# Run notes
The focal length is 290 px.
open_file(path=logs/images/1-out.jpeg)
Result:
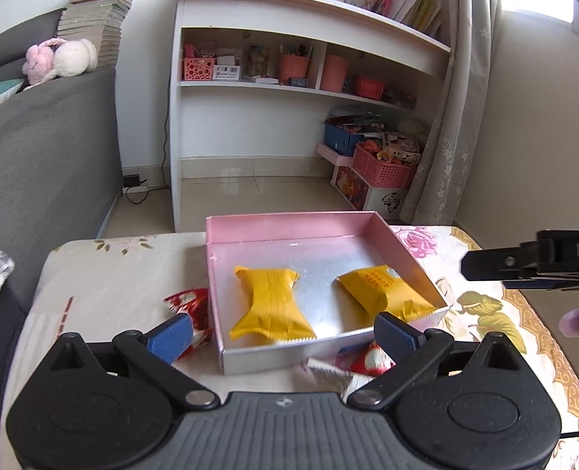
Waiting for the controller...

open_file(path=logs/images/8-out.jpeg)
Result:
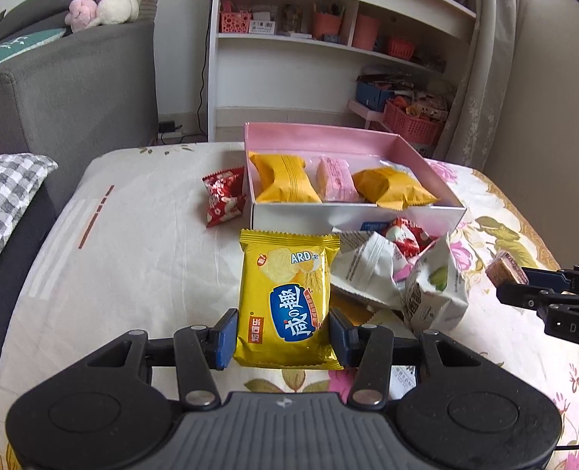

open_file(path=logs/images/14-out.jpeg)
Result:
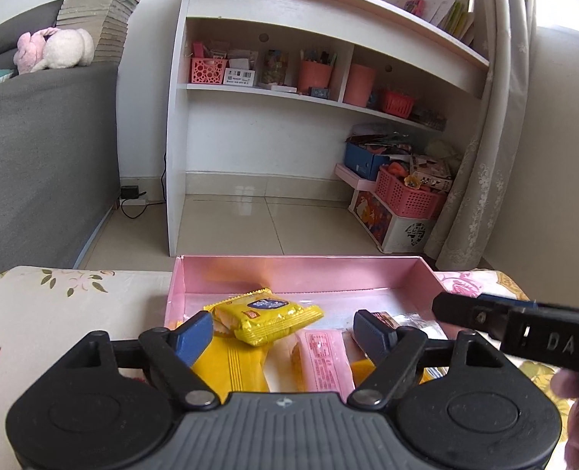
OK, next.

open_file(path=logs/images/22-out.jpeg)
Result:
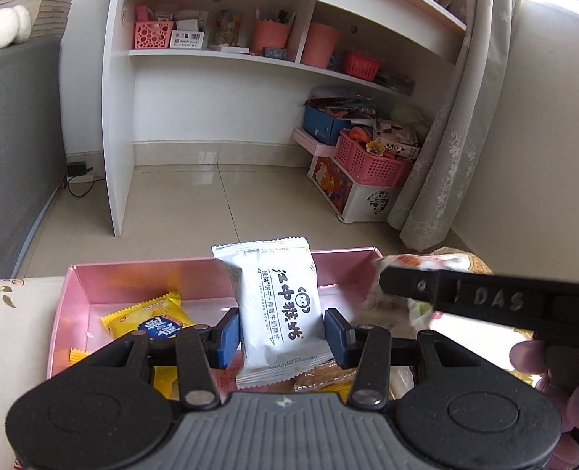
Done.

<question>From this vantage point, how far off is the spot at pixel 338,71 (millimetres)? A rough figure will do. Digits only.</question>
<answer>834</answer>
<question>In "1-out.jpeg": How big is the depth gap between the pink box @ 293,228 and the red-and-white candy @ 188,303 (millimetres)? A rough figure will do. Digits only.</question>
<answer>141</answer>
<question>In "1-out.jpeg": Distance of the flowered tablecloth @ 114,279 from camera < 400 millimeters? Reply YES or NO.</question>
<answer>YES</answer>
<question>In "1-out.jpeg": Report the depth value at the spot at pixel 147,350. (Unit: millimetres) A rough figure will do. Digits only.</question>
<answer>77</answer>
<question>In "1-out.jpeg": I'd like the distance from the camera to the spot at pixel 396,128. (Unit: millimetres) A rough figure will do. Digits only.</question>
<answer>1085</answer>
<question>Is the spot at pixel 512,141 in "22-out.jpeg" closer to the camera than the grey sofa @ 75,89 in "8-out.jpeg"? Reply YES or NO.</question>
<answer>NO</answer>
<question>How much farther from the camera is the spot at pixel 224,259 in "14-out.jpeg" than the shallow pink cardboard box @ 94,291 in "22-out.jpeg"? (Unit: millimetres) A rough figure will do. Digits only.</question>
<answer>67</answer>
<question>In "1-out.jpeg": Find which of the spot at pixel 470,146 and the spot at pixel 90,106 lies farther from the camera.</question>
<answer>spot at pixel 470,146</answer>
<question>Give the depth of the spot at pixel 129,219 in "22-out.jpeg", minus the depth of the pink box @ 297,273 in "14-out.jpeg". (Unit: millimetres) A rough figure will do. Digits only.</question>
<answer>450</answer>
